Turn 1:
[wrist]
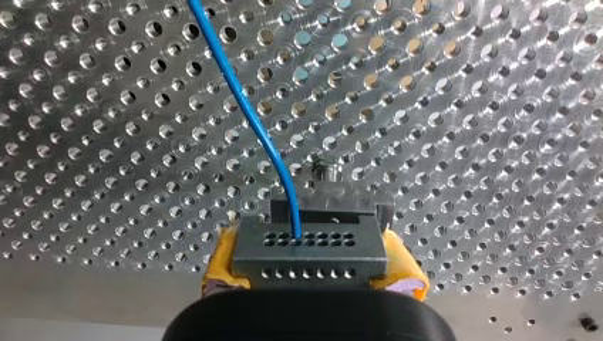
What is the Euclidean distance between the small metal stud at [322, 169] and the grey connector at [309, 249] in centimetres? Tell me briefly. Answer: About 14.5 cm apart.
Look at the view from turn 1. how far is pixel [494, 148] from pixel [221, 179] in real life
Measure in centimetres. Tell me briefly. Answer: I get 17.2 cm.
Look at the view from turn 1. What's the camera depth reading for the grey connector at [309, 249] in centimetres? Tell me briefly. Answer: It's roughly 12.4 cm from the lens.
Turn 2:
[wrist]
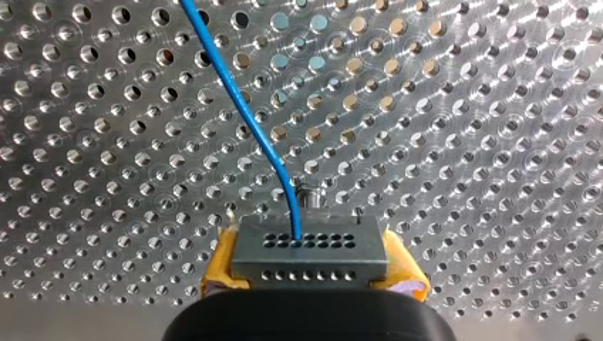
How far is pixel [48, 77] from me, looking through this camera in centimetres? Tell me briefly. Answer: Roughly 23.4 cm.
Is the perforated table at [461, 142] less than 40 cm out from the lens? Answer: Yes
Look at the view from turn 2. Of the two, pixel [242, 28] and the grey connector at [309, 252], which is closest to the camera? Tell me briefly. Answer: The grey connector at [309, 252] is closer.
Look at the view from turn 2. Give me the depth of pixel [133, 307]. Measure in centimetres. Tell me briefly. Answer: 31.1 cm, roughly.
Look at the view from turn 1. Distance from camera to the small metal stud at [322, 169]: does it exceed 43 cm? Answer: No
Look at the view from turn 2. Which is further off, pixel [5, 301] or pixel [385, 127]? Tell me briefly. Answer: It's pixel [5, 301].
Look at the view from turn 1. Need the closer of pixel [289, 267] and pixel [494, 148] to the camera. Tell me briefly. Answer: The nearer one is pixel [289, 267].
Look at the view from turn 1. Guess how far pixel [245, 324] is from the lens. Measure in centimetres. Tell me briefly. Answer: 8.2 cm.
